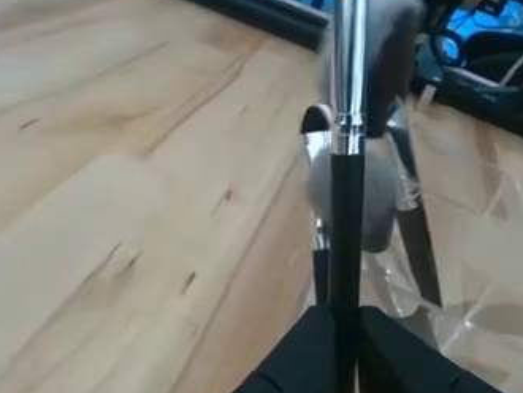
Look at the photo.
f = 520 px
The thin brush at (343, 159) closer than 8 cm to the fingertips?
(A) Yes
(B) No
(A)
